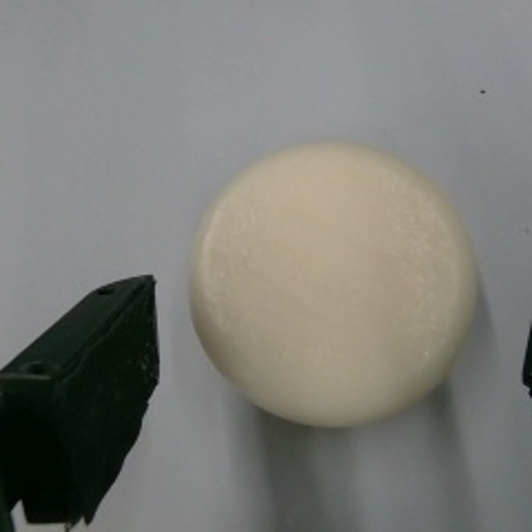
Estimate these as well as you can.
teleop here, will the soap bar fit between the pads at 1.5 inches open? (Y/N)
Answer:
N.
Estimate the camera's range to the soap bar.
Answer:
By my estimate, the soap bar is 3.9 inches from the camera.
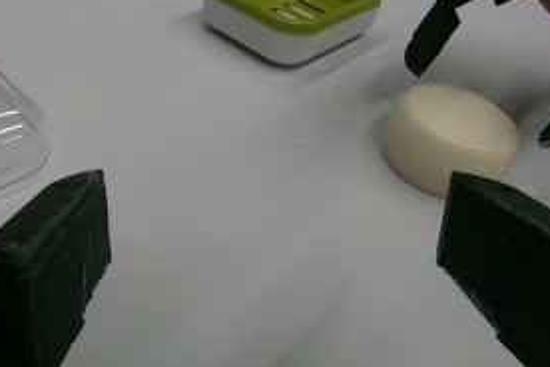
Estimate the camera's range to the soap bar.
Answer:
By my estimate, the soap bar is 8.5 inches from the camera.
